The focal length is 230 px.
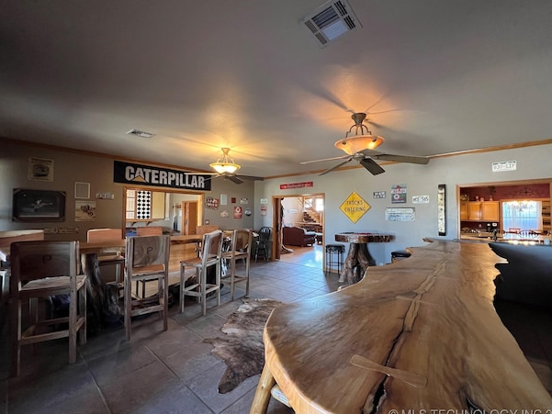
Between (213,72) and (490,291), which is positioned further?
(213,72)

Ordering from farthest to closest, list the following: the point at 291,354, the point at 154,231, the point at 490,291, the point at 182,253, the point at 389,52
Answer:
the point at 182,253 → the point at 154,231 → the point at 389,52 → the point at 490,291 → the point at 291,354

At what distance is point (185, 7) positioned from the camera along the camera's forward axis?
1.32 metres

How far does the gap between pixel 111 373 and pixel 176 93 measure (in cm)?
251

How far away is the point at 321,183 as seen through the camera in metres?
6.02

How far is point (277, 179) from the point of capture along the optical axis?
7093 mm

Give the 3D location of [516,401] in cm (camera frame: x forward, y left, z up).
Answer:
(47, -51, -41)

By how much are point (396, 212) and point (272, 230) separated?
3.62 metres

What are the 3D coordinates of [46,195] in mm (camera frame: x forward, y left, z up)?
(4046, 3868, 200)

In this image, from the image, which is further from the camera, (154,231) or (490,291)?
(154,231)

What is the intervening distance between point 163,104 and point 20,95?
51.3 inches

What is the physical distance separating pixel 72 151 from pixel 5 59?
3020mm

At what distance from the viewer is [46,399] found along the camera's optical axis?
5.52 ft

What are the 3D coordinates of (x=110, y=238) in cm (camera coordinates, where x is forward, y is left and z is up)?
(362, 251, -48)

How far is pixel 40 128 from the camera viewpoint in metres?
3.24

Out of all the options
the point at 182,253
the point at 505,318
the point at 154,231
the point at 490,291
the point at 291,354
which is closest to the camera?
the point at 291,354

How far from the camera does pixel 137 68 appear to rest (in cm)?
188

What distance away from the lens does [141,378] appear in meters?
1.89

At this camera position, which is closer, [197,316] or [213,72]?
[213,72]

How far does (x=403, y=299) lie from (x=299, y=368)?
0.75m

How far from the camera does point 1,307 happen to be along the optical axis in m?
3.13

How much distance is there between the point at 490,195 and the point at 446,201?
4.39 m

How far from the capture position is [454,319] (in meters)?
0.87
